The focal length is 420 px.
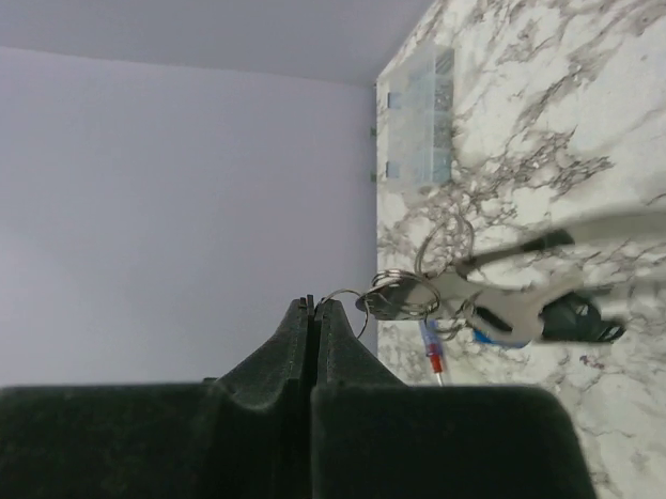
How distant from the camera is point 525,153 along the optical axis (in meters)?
0.444

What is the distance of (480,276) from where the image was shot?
520mm

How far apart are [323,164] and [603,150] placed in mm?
627

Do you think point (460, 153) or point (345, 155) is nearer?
point (460, 153)

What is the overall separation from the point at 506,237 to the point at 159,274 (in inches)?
25.18

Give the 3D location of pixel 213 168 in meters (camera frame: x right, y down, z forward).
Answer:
(-0.244, -0.166, 0.857)

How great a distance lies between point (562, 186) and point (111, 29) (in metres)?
0.766

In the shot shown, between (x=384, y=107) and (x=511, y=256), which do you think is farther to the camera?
(x=384, y=107)

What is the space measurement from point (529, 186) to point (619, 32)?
0.499ft

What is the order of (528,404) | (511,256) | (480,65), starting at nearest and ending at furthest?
(528,404), (511,256), (480,65)

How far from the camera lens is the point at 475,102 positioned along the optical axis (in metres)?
0.538

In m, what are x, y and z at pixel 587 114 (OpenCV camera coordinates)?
(0.227, -0.120, 0.368)

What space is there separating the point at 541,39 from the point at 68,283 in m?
0.836

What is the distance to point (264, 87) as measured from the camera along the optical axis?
89.5cm

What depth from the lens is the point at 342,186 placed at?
0.924m

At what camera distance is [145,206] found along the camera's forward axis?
0.820 m

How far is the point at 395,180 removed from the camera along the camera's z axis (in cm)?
68.7

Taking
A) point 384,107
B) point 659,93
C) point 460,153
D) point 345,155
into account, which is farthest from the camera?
point 345,155

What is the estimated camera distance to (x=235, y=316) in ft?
2.785

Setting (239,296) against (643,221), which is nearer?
(643,221)

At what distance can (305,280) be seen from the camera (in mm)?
890

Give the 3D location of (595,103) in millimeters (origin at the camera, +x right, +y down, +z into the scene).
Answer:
(229, -128, 359)

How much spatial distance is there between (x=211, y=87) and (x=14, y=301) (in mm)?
549
